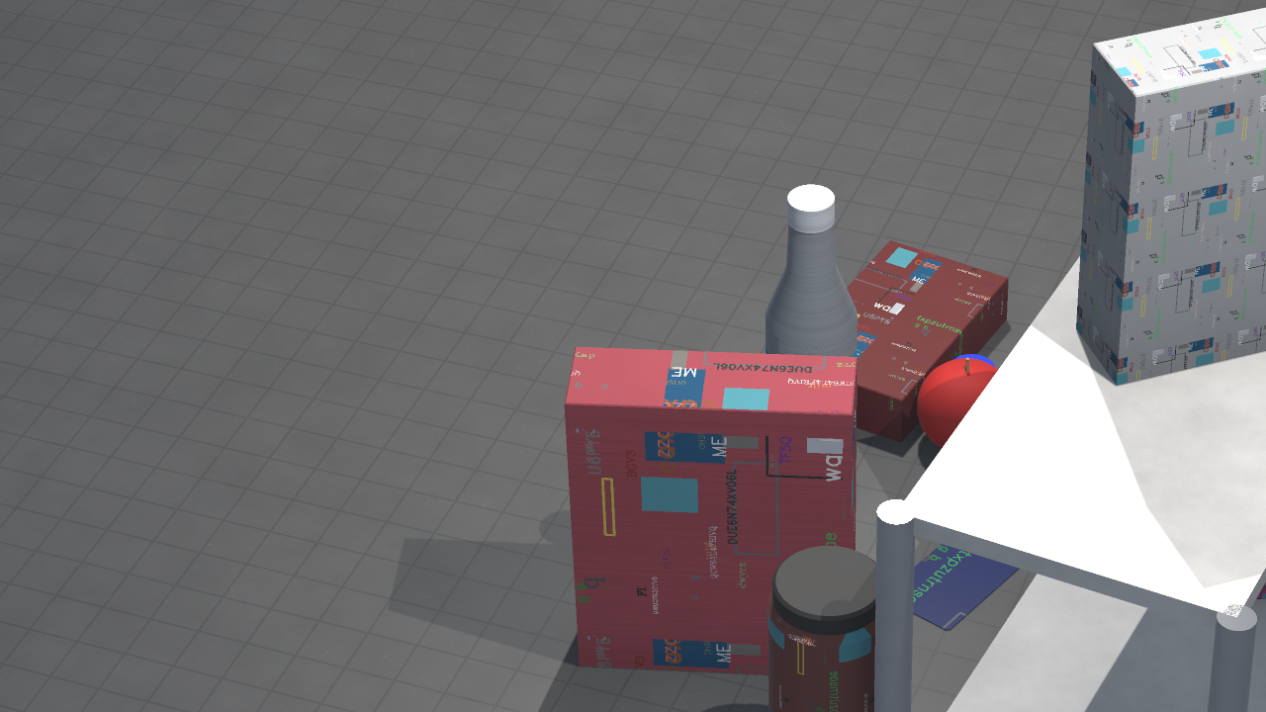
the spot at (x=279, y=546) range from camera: 7.4 ft
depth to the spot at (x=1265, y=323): 6.6 ft
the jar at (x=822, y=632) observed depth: 6.5 ft
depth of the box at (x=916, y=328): 7.8 ft
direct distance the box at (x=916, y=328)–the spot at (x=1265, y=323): 1.3 ft
